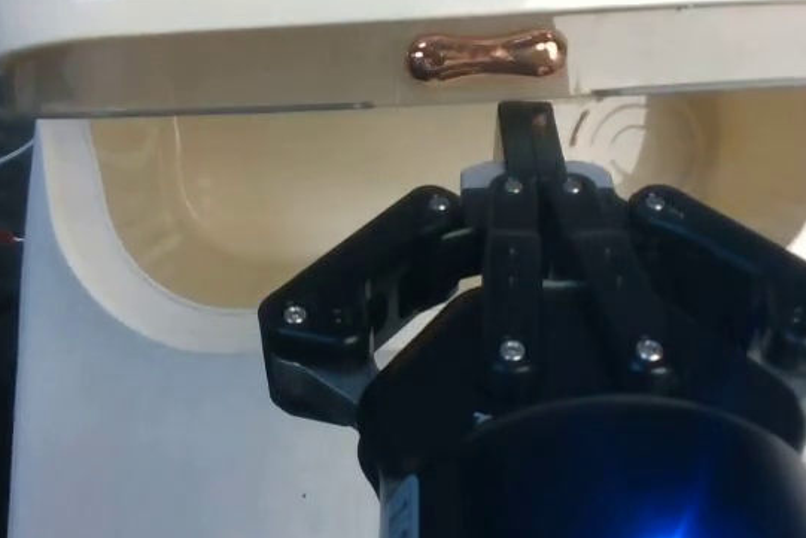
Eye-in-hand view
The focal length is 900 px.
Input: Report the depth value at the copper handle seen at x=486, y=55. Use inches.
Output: It's 10.0 in away.
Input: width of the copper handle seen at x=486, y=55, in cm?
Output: Probably around 1.0 cm.
